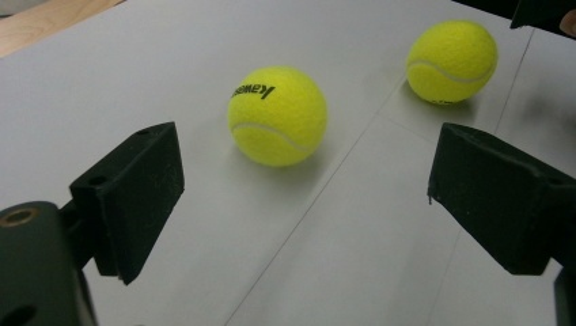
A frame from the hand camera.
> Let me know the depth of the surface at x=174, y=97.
250 mm
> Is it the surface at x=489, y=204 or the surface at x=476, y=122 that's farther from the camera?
the surface at x=476, y=122
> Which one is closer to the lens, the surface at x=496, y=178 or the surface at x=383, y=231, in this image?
the surface at x=496, y=178
